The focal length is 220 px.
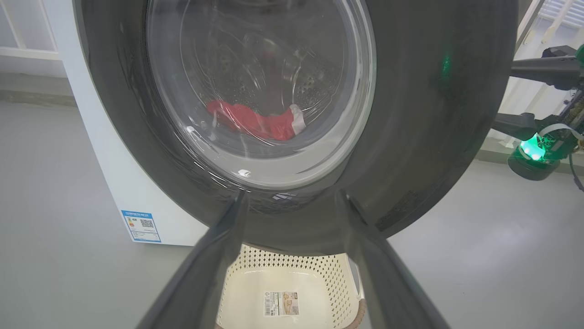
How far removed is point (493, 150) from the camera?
1.327 meters

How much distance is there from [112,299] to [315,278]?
0.462m

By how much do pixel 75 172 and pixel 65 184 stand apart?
2.44 inches

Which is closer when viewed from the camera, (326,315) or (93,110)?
(93,110)

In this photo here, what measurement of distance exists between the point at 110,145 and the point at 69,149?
0.725 metres

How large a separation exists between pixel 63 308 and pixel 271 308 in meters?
0.438

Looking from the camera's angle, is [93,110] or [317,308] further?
[317,308]

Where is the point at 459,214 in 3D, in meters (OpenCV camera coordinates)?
(0.678, 0.155, 0.893)

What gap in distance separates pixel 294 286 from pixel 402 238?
16.26 inches

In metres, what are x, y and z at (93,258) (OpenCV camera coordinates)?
(-0.494, 0.202, 0.533)

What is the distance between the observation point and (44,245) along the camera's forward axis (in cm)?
53.5

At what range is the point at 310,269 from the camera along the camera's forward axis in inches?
22.93

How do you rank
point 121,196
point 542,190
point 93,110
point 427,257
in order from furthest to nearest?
point 542,190 → point 427,257 → point 121,196 → point 93,110

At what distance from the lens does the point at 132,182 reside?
44.5cm

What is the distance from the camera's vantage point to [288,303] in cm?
51.7

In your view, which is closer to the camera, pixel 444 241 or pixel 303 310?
pixel 303 310

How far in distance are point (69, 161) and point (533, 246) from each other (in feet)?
5.804

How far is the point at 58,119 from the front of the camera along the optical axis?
39.57 inches

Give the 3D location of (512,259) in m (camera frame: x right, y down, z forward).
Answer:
(0.756, 0.282, 0.733)

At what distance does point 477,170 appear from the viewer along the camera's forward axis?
1239 millimetres

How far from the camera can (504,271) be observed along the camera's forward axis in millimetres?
688

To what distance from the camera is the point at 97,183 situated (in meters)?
0.730

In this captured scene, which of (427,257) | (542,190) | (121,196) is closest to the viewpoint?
(121,196)
